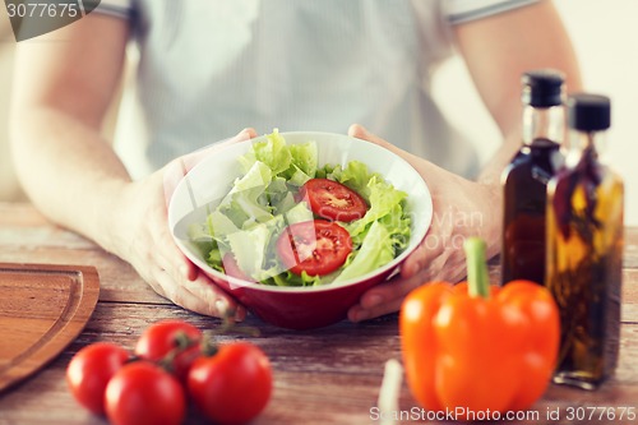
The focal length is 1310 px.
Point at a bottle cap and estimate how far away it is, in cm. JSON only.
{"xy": [588, 112], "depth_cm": 86.9}
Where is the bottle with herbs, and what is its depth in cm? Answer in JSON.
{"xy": [587, 248], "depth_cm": 90.5}
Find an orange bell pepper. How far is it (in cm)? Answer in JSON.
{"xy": [479, 342], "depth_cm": 87.2}
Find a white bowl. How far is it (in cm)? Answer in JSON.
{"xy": [296, 298], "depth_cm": 100.9}
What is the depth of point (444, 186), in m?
1.136
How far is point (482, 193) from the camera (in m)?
1.204
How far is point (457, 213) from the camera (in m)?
1.124
